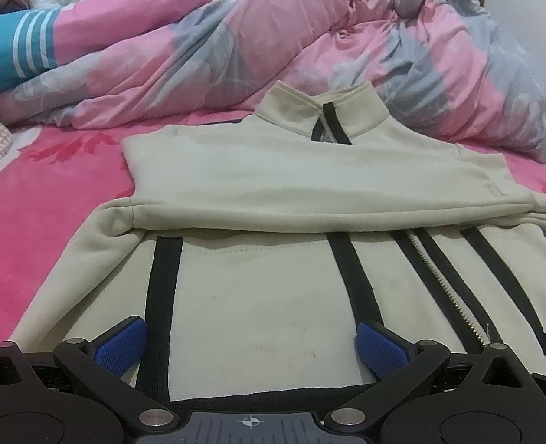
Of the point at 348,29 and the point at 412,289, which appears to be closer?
the point at 412,289

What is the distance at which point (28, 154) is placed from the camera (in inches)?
13.37

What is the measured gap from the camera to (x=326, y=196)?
0.210 m

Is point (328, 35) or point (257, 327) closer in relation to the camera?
point (257, 327)

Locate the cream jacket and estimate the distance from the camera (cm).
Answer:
(263, 291), 16.1 cm

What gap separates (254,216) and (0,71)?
1.721 feet

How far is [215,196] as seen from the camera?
206 millimetres

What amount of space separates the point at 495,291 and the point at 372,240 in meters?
0.091

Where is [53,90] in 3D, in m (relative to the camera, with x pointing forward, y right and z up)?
(0.398, -0.339, 0.216)

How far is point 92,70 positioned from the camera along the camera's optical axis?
1.328 ft

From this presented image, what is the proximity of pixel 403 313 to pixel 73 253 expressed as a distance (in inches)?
6.73

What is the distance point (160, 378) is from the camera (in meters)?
0.112

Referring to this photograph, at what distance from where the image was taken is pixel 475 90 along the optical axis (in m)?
0.473

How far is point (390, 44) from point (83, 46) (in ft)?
1.706

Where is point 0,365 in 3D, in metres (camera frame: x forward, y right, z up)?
(0.060, -0.076, -0.039)

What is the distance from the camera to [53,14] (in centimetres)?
38.2

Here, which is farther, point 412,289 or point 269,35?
point 269,35

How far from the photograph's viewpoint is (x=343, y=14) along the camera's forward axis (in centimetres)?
52.7
